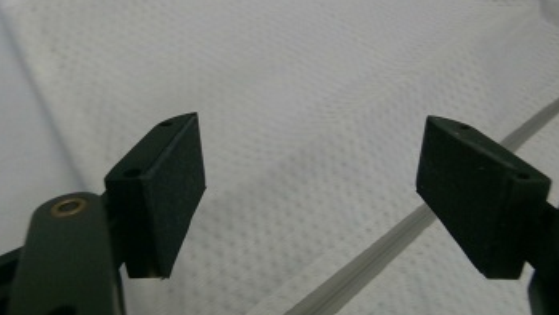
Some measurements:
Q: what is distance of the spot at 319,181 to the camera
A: Approx. 0.183 metres
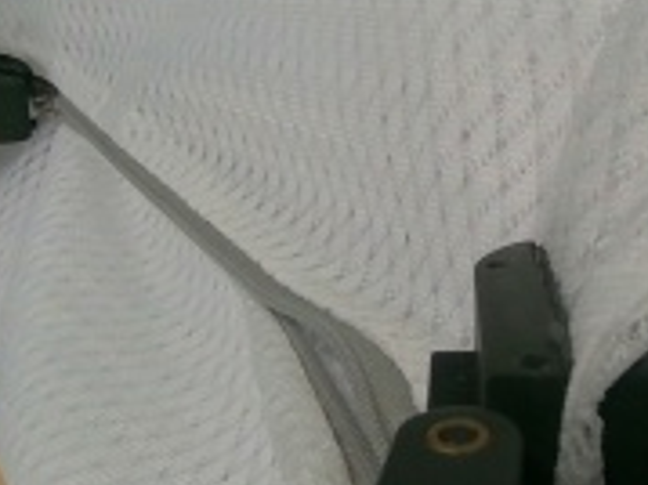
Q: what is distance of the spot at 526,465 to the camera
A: Approx. 0.077 metres
